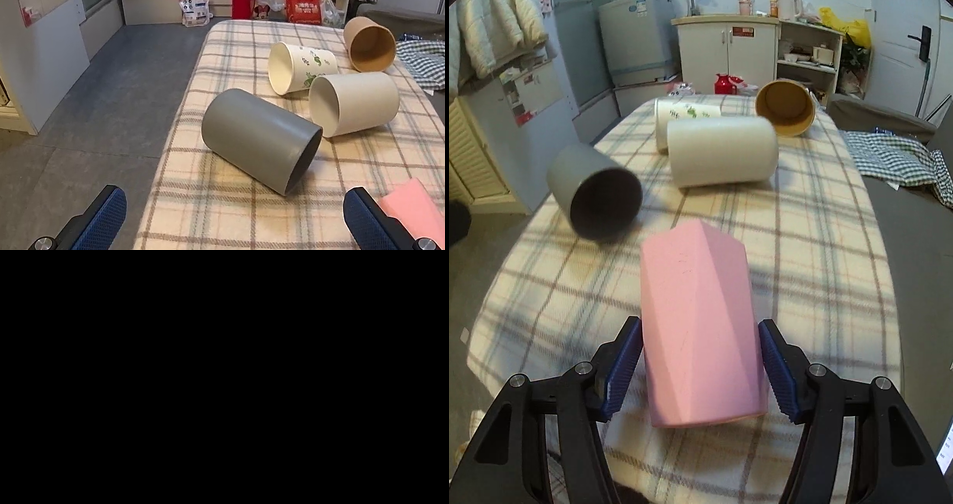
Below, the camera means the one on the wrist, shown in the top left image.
closer to camera: the grey cup at (259, 148) or the brown paper cup at (368, 45)? -> grey cup
how wide the grey cup at (259, 148) is, in cm? Digits only. -> 6.6
Would you say the checked cloth at (442, 68) or the cream cup at (356, 103) is farther from the camera? -> checked cloth
